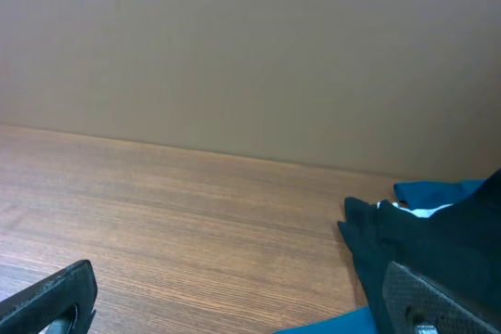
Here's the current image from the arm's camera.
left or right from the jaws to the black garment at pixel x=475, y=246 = right
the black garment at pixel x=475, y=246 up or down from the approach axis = down
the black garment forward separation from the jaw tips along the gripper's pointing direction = 220 millimetres
